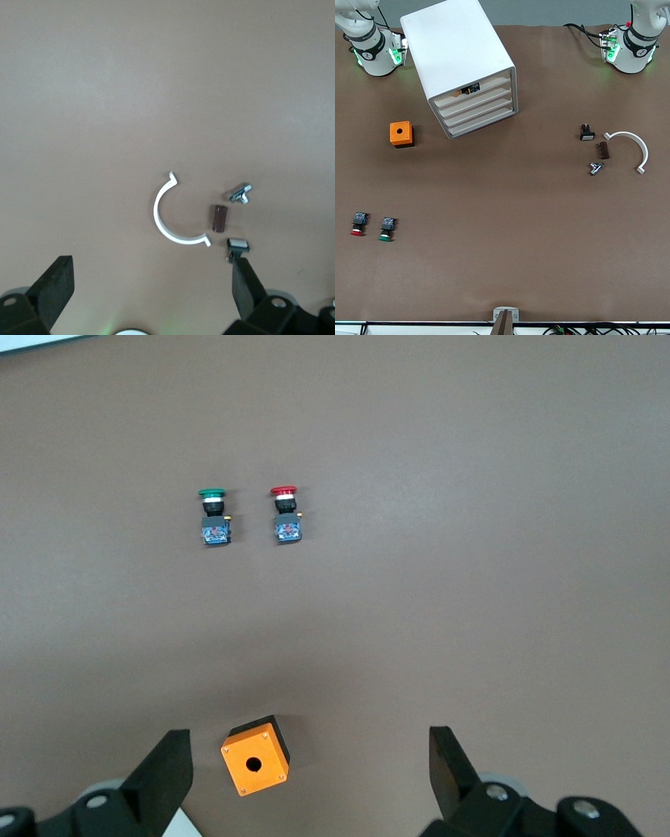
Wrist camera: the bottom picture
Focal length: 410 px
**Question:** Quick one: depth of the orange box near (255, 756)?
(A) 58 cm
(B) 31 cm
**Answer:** A

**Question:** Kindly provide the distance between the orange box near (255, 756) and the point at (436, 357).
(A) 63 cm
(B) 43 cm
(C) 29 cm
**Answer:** A

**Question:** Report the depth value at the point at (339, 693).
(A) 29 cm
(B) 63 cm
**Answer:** B

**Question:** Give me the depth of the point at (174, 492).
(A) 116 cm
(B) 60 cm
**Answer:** B

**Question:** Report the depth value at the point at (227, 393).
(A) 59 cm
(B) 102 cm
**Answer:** A

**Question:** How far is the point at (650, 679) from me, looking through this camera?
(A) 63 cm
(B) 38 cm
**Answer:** A

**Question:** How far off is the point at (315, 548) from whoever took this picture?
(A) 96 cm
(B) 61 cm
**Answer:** B

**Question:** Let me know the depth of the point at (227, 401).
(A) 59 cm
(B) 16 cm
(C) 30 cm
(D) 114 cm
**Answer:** A

